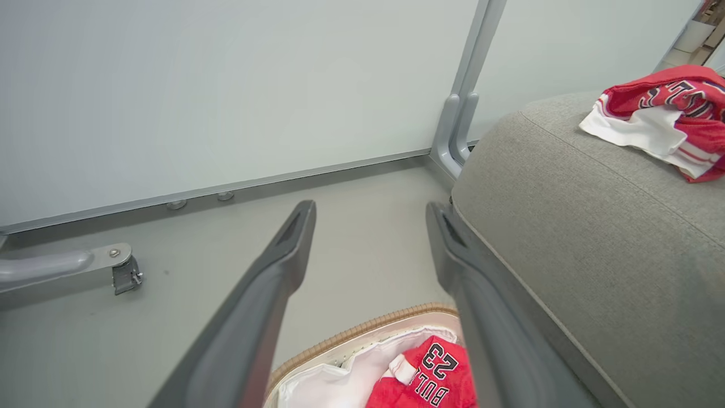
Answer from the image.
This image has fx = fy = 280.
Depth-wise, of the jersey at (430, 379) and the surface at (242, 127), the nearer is the jersey at (430, 379).
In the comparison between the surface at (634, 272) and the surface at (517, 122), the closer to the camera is the surface at (634, 272).
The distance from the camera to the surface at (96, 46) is 371 mm.
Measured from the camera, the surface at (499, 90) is 756 mm away.
